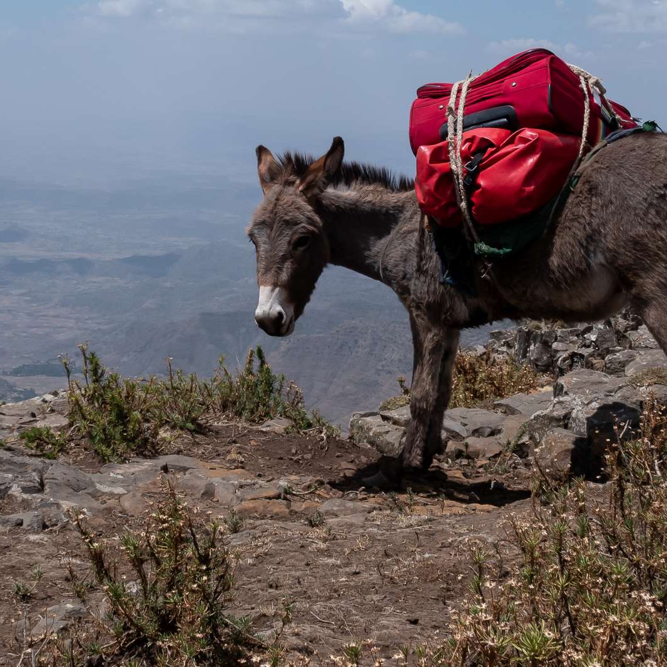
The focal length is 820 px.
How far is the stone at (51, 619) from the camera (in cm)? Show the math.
Opposite edges: (17, 634), (85, 608)
Physical size ≈ 32.1 cm
Size in the image = √((85 - 17)² + (634 - 608)²) = 73 px
Distance from the camera = focal length × physical size / size in the image = 820 × 32.1 / 73 = 360.6 cm
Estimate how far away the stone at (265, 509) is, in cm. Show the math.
Opposite edges: (234, 508), (289, 510)
Physical size ≈ 39.7 cm
Size in the image = √((289 - 234)² + (510 - 508)²) = 55 px
Distance from the camera = focal length × physical size / size in the image = 820 × 39.7 / 55 = 591.9 cm
